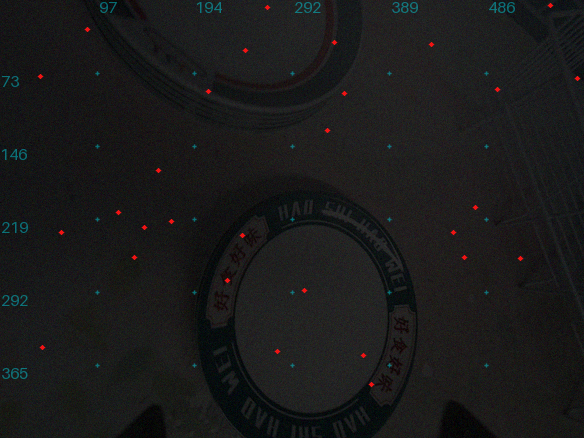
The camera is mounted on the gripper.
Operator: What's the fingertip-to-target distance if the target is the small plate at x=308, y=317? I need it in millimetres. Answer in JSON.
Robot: {"result_mm": 162}
